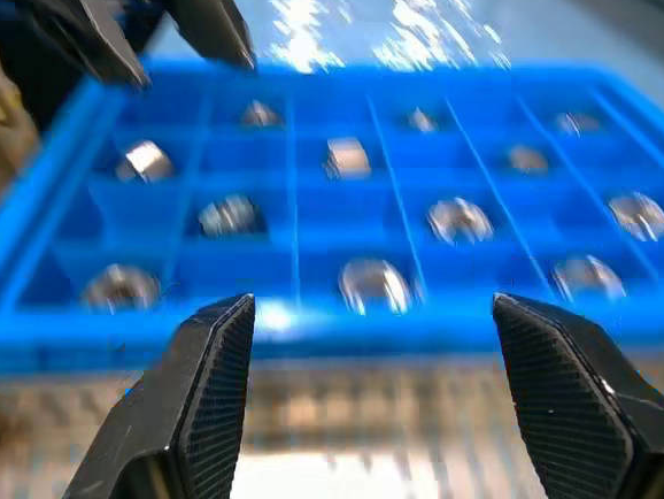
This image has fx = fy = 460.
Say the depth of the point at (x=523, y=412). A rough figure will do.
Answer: 9 centimeters
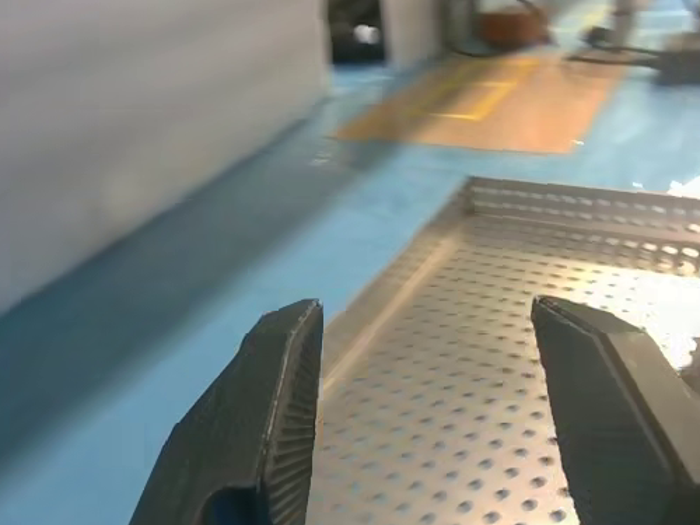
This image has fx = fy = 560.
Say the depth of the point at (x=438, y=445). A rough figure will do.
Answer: 32 centimeters
